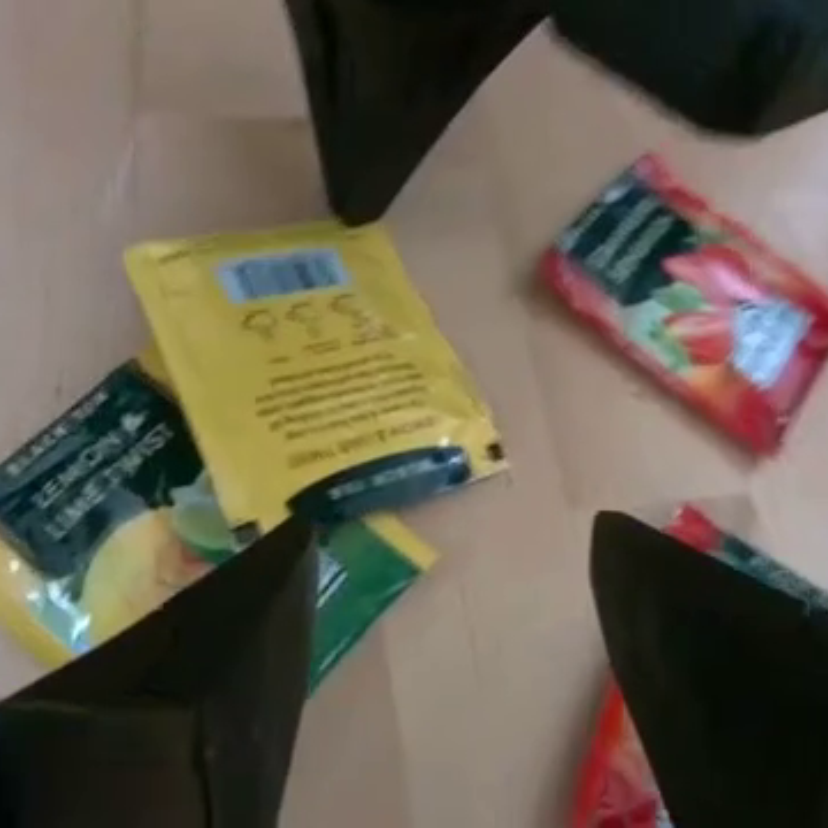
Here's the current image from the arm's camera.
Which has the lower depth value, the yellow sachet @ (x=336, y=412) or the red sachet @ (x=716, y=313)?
The nearer one is the yellow sachet.
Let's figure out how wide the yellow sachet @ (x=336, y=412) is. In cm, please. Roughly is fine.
6 cm wide.
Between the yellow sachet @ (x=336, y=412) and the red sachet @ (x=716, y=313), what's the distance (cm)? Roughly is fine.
~11 cm
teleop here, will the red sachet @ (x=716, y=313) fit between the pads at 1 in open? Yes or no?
no
